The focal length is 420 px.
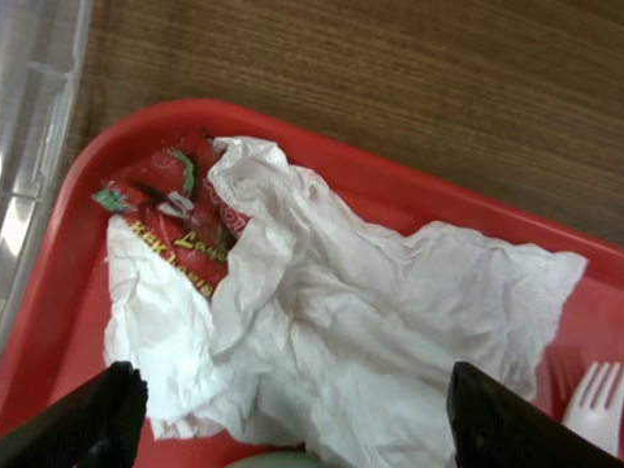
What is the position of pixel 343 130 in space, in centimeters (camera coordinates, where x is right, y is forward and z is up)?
(1.3, 17.5, 4.3)

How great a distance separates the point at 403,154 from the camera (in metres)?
0.180

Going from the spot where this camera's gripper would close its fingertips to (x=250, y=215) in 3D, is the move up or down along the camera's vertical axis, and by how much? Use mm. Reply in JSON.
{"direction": "up", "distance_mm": 40}

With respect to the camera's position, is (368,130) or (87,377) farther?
(368,130)

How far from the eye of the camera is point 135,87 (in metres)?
0.158

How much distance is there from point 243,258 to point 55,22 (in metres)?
0.109

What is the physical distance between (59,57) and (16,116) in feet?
0.085

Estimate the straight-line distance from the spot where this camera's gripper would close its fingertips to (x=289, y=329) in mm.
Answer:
53

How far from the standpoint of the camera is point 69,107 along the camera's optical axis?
0.486 ft

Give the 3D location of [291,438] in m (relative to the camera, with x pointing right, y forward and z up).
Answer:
(-0.008, 0.157, -0.076)

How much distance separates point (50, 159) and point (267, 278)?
0.089m

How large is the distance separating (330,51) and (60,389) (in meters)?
0.168

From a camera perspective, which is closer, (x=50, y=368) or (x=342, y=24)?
(x=50, y=368)

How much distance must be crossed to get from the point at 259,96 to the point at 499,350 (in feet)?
0.466

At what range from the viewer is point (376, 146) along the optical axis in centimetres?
17.8

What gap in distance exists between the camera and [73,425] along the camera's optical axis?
2.63 inches

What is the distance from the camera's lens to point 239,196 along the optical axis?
0.145 meters

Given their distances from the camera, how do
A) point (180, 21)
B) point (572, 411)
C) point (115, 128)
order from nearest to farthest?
point (115, 128) → point (180, 21) → point (572, 411)

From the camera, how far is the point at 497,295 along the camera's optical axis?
0.174 m

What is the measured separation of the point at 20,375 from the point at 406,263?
144 mm

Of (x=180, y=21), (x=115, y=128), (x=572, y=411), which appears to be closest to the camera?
(x=115, y=128)

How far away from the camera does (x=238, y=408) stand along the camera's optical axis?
150 mm

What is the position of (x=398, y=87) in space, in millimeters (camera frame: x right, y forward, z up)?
(37, 181, 62)

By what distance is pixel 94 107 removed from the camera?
15.5cm

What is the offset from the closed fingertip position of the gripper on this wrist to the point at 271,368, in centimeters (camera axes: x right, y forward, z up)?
(-1.0, 5.3, -1.3)

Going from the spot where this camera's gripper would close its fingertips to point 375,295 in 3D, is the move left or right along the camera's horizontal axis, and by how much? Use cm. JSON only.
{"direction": "right", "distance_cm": 2.9}

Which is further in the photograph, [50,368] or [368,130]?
[368,130]
